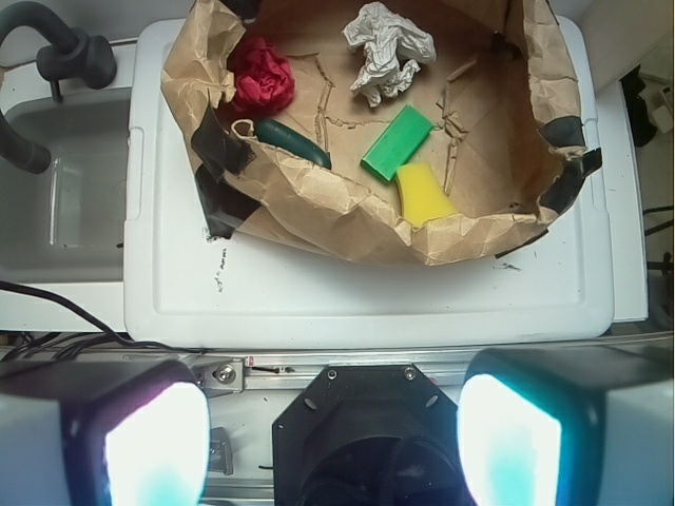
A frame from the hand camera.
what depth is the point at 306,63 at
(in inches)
Around 11.8 inches.
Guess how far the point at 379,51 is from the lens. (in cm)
That's 25.6 centimeters.
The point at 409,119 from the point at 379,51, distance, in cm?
5.9 centimeters or so.
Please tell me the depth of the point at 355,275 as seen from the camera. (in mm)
290 millimeters.
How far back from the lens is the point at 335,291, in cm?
I'd estimate 28.9 centimeters.
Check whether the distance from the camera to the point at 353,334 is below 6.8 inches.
no
